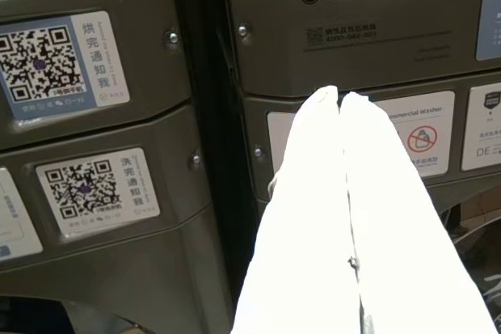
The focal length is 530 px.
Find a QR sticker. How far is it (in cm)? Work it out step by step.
Pixel: (36, 57)
Endpoints: (2, 71), (76, 56)
Size in the image = √((76 - 2)² + (71 - 56)²) = 76 px
Physical size ≈ 6.1 cm
Depth = focal length · physical size / size in the image = 530 · 6.1 / 76 = 42.5 cm
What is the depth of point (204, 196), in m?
0.59
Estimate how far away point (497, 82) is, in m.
0.55
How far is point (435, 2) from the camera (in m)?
0.48
